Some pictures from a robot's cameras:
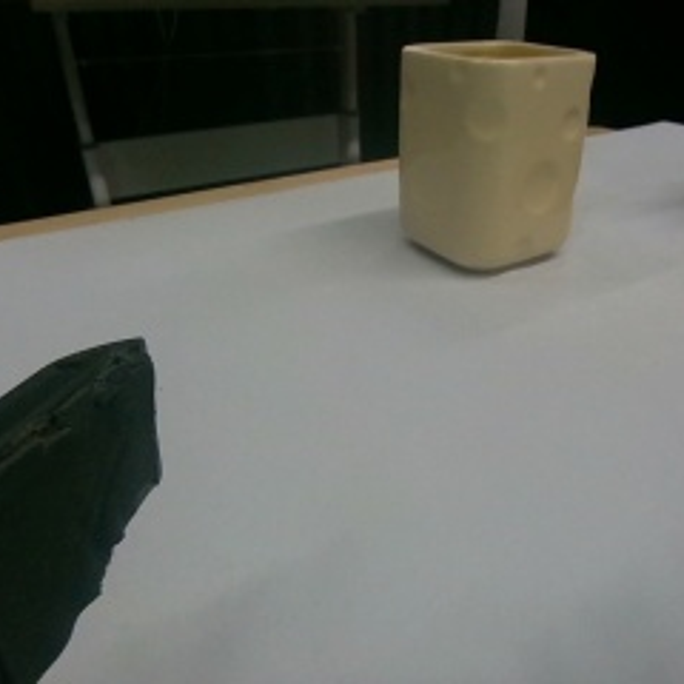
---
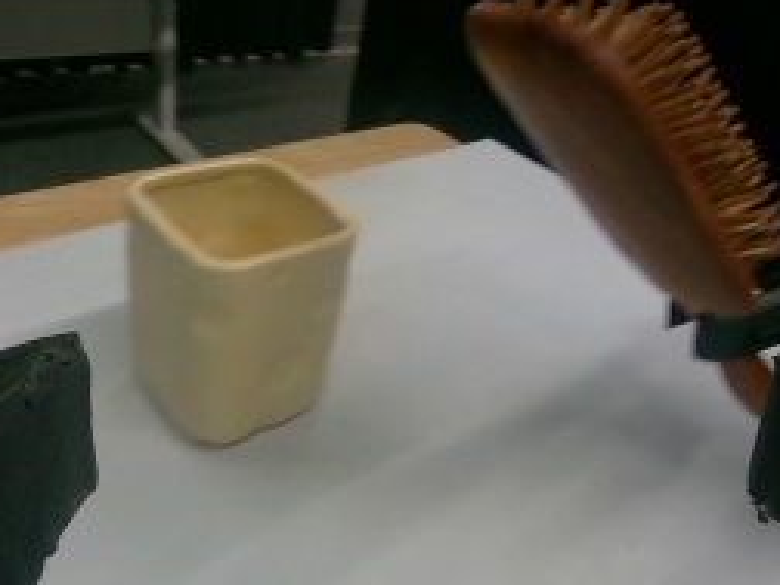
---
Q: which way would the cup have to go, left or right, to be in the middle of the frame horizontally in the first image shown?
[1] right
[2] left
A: 2
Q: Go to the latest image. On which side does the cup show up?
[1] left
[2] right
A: 1
